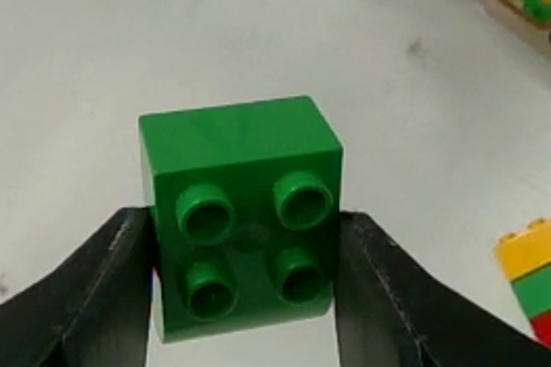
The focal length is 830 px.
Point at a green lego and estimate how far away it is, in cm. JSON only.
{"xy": [241, 217], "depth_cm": 13.5}
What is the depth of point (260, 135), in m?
0.138
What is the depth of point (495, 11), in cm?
46.4
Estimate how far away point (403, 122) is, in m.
0.501
